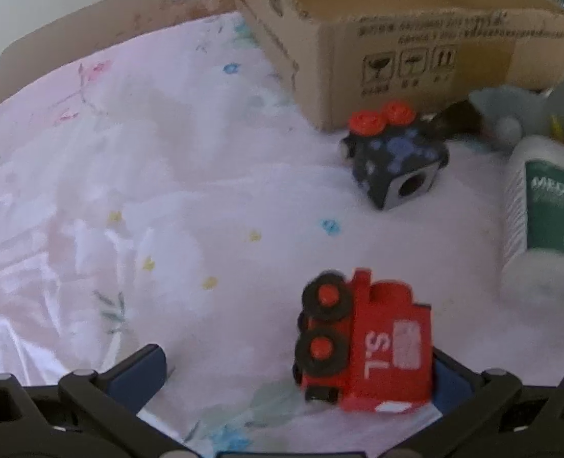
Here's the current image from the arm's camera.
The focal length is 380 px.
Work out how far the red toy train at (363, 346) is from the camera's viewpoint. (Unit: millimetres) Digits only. 121
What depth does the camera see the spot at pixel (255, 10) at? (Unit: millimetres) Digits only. 264
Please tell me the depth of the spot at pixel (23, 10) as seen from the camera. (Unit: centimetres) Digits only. 85
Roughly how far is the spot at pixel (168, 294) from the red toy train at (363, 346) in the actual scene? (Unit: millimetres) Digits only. 91
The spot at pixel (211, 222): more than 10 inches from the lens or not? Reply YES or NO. NO
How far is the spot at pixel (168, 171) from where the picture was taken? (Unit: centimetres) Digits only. 21
